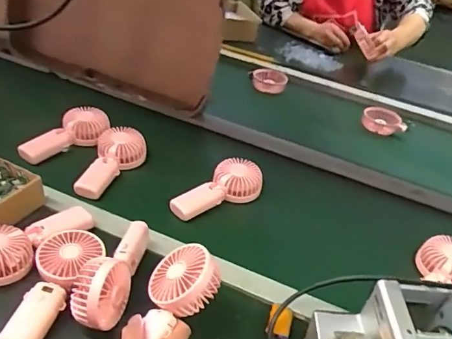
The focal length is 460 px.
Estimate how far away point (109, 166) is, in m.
0.816
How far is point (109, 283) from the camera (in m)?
0.589
